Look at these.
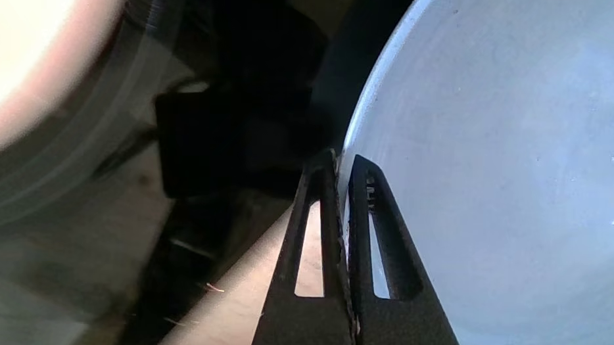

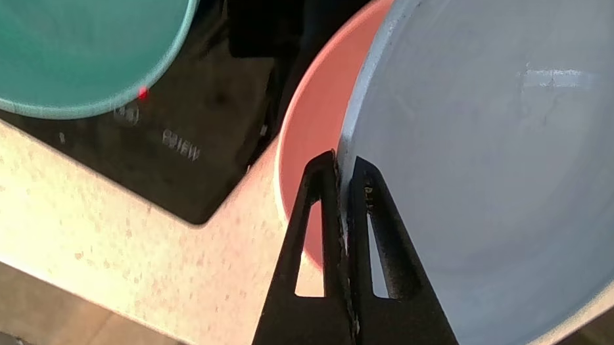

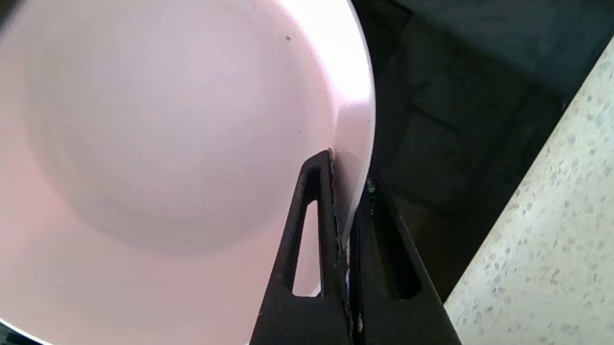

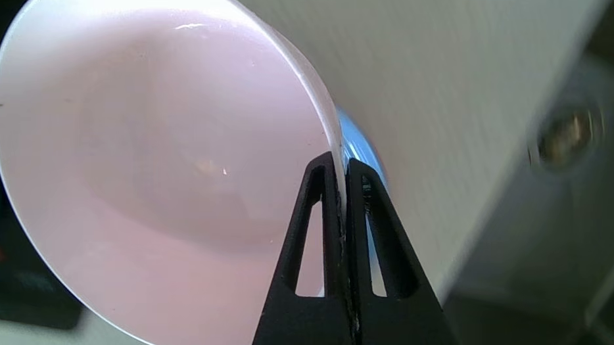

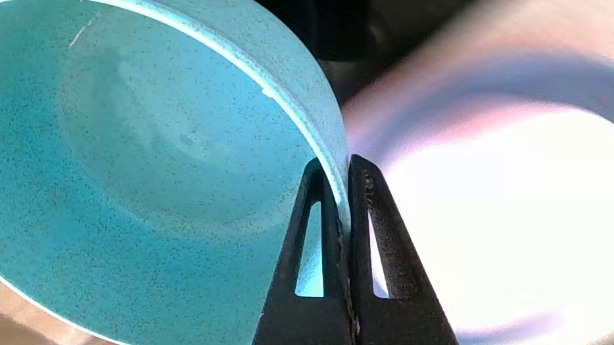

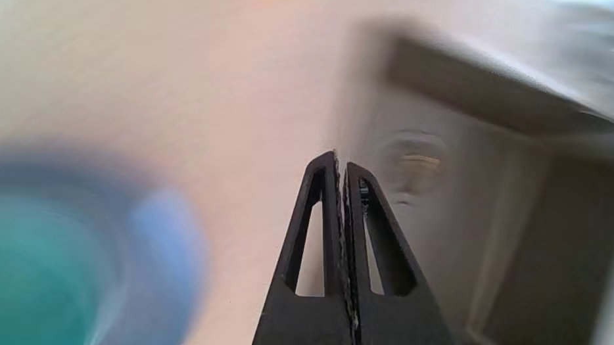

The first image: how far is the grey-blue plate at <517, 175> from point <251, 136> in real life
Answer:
distance from point <251, 136> to the grey-blue plate at <517, 175> is roughly 4.1 inches
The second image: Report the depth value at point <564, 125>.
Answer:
The image puts point <564, 125> at a depth of 7.3 inches.
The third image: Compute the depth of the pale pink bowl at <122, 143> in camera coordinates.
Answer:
Along the camera's viewing axis, the pale pink bowl at <122, 143> is 6.5 inches out.
